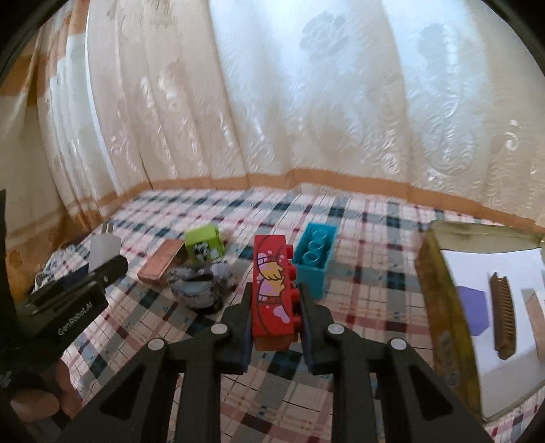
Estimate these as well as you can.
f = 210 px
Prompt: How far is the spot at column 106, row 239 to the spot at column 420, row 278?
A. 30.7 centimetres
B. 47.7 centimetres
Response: A. 30.7 centimetres

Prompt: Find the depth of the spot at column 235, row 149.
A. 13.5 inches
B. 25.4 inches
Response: A. 13.5 inches

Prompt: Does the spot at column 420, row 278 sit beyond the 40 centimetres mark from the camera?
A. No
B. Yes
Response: A. No

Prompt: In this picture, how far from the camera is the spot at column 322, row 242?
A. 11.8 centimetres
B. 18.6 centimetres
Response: B. 18.6 centimetres

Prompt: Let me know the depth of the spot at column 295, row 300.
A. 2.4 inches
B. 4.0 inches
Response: B. 4.0 inches

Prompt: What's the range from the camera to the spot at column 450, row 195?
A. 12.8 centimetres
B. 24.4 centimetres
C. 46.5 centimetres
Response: B. 24.4 centimetres

